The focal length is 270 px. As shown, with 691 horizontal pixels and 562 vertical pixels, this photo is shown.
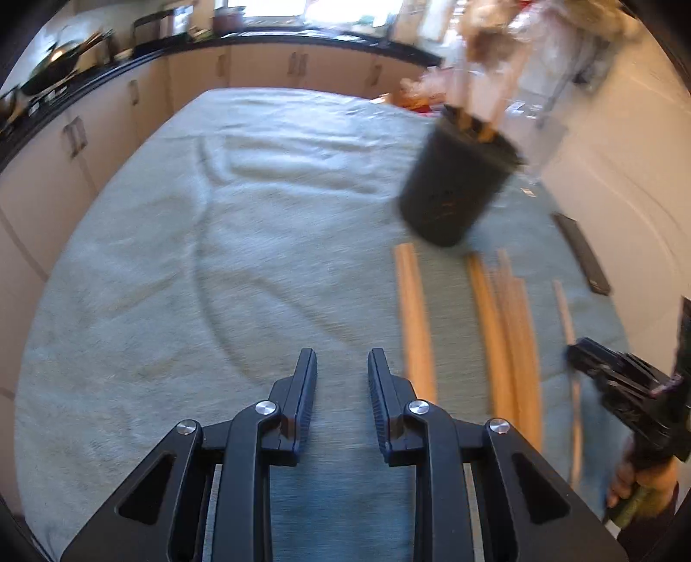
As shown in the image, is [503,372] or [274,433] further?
[503,372]

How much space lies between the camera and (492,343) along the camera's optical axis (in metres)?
0.17

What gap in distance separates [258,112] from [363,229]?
0.27 meters

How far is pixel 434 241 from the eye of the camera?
218 mm

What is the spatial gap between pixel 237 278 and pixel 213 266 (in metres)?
0.02

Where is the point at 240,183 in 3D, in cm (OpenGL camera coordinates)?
(-9.3, 9.4, -21.3)

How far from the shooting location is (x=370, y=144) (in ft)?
0.99

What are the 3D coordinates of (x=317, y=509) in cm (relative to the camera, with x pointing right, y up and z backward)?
(-1.3, -11.1, -9.9)

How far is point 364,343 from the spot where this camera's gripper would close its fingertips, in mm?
30

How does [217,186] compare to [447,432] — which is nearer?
[447,432]

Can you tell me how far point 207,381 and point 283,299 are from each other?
0.07m

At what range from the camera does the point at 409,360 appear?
0.516ft

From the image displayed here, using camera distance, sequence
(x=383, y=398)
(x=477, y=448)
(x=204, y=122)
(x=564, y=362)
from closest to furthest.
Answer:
(x=477, y=448), (x=383, y=398), (x=564, y=362), (x=204, y=122)

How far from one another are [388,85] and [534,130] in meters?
1.08

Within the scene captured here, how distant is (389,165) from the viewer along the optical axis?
28.1 cm

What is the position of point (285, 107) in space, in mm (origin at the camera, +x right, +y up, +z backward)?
(-88, 275, -331)

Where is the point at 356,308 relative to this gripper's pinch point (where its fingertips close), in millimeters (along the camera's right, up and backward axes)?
(9, 22, -40)

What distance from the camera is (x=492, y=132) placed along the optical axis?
0.573ft

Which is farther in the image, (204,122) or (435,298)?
(204,122)

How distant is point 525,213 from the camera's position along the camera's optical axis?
1.031 ft

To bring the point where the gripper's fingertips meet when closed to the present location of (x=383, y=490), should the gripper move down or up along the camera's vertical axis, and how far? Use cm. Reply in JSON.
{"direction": "down", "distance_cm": 7.3}

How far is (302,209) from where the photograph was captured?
0.686ft

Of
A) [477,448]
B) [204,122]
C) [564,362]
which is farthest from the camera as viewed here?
[204,122]

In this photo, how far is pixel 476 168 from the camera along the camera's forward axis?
0.504ft

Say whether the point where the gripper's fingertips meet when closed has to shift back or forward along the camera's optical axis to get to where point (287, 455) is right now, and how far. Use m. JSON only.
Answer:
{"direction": "back", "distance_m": 0.068}

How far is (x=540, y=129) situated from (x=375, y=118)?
31.4cm
